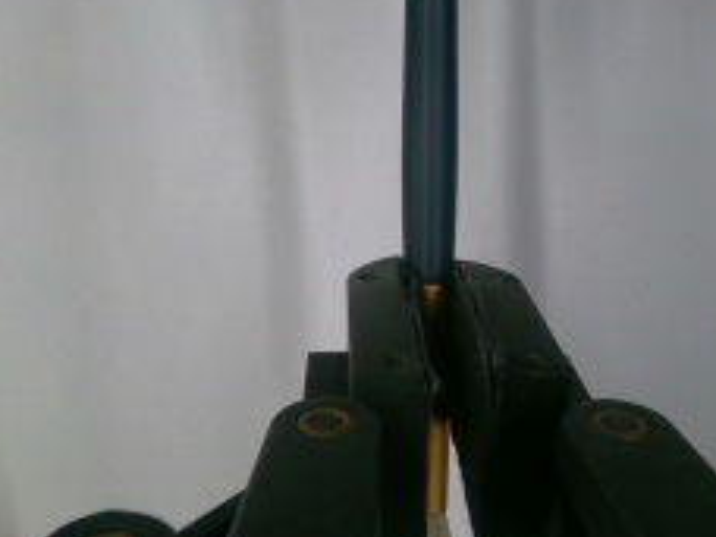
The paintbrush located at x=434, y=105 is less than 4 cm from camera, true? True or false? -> false
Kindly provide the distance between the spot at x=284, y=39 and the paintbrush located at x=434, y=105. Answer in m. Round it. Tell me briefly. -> The Euclidean distance from the spot at x=284, y=39 to the paintbrush located at x=434, y=105 measures 0.10 m.
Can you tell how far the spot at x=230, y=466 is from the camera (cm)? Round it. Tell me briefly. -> The spot at x=230, y=466 lies at roughly 18 cm from the camera.
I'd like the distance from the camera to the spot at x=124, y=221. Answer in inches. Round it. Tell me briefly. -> The camera sees the spot at x=124, y=221 at a depth of 7 in.
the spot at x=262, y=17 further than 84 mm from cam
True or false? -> true
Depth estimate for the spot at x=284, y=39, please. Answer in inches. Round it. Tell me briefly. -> The spot at x=284, y=39 appears at a camera distance of 7 in.
